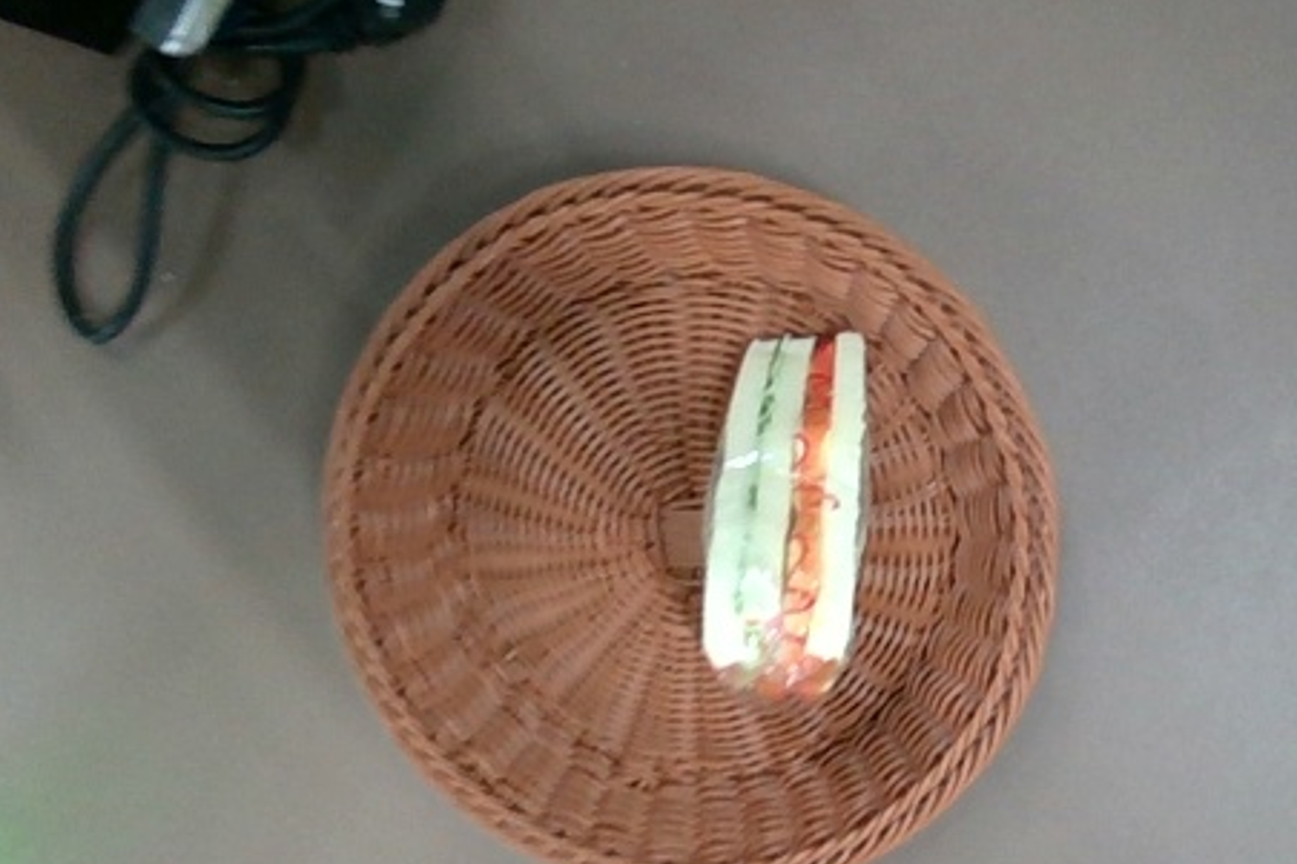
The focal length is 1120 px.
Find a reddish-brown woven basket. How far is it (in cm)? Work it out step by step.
Position in the image: (506, 423)
Edges: (328, 532), (1057, 532)
Size in the image = 1057 − 328 = 729 px
True size ≈ 28.9 cm
Distance = focal length × true size / size in the image = 1120 × 28.9 / 729 = 44.4 cm
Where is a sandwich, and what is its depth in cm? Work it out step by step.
Position in the image: (787, 512)
Edges: (706, 508), (863, 516)
Size in the image = √((863 − 706)² + (516 − 508)²) = 157 px
True size ≈ 5.4 cm
Distance = focal length × true size / size in the image = 1120 × 5.4 / 157 = 38.5 cm
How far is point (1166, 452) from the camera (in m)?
0.460
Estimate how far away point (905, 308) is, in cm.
41.1
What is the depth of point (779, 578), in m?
0.361
